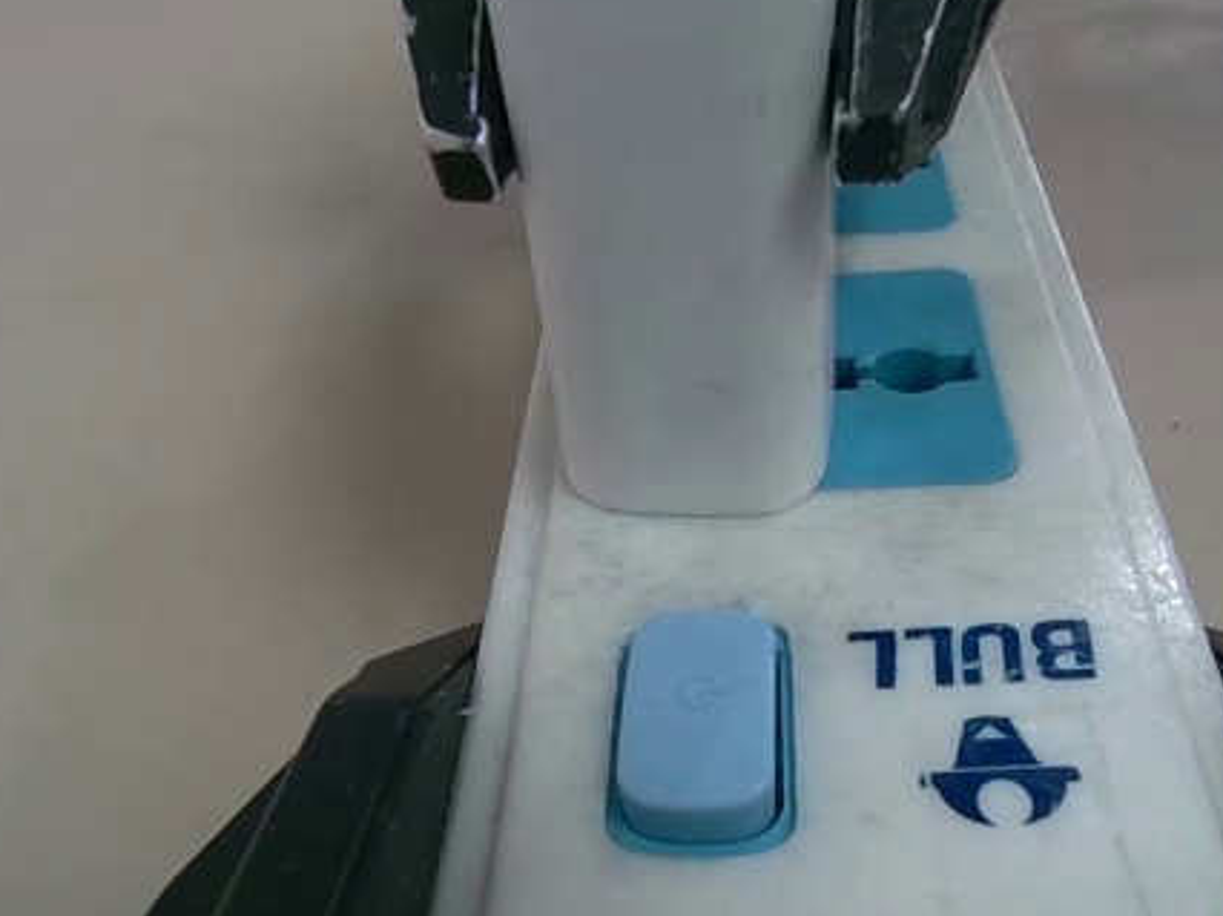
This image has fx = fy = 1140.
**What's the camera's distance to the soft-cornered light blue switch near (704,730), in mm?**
79mm.

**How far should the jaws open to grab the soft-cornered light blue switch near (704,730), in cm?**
1.2cm.

